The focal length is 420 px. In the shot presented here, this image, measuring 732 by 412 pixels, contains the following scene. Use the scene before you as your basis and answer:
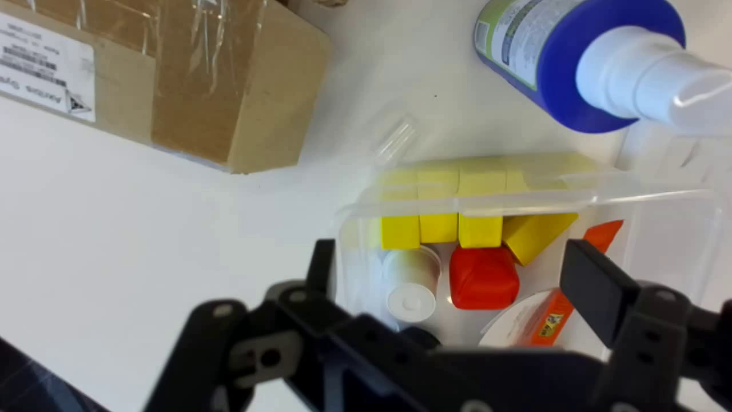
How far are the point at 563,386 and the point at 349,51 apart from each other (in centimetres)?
25.2

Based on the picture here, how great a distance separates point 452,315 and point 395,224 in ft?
0.391

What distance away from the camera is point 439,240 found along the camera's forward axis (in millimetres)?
338

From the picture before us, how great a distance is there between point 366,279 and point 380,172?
0.096m

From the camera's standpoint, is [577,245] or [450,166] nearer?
[577,245]

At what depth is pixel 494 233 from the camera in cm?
31.6

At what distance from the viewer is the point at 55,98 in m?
0.248

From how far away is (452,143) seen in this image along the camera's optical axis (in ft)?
1.035

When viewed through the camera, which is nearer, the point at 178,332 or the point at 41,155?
the point at 41,155

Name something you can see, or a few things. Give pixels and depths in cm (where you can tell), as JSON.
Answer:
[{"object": "bottle", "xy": [556, 77], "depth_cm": 15.4}, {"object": "clear bin", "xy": [532, 202]}]

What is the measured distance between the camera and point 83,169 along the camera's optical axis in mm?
337

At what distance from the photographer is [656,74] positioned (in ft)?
0.379

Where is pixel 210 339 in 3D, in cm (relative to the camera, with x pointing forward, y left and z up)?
(9.6, 3.6, -3.0)

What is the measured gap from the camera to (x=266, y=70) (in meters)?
0.236

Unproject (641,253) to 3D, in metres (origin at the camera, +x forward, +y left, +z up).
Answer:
(0.285, -0.185, -0.031)

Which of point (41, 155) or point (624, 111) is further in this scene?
point (41, 155)

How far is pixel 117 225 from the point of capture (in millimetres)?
362

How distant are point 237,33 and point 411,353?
0.659ft
